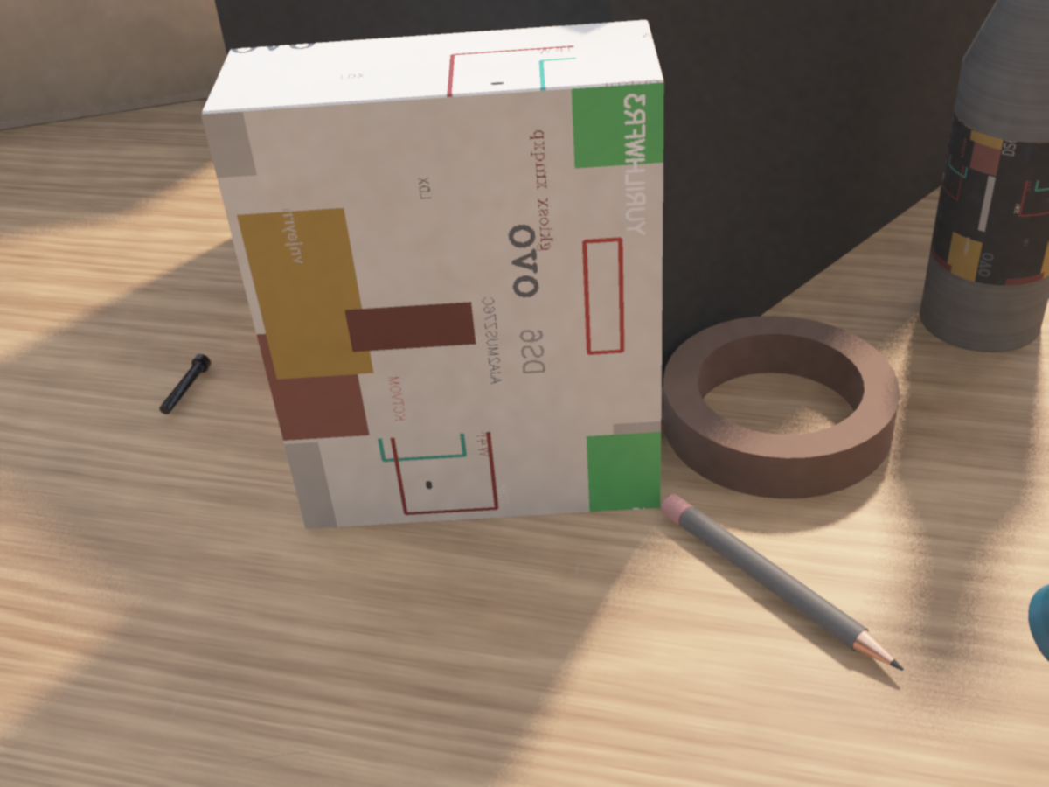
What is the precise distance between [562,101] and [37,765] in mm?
306

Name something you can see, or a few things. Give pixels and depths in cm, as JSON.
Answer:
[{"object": "box", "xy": [454, 267], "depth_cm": 44.0}, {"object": "laptop", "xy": [104, 57], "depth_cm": 85.0}]

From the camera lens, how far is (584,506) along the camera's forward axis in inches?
20.34

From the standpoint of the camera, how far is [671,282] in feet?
1.816

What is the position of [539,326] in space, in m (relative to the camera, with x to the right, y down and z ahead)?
(0.006, -0.026, 0.457)

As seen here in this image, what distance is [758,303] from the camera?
62.2 centimetres

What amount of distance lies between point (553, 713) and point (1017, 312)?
312 millimetres

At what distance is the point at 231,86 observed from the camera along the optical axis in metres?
0.416

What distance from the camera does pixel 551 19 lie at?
472mm

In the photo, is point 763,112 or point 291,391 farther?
point 763,112

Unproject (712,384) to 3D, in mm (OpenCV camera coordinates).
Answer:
(92, -5, 579)

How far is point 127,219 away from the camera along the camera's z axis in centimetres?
76.0

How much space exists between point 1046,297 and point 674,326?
0.187 m

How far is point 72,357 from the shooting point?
0.641m

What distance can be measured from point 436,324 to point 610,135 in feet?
0.332

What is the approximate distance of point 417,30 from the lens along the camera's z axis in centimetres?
53.9

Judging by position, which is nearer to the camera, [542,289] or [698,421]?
[542,289]

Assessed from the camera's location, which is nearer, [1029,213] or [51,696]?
[51,696]
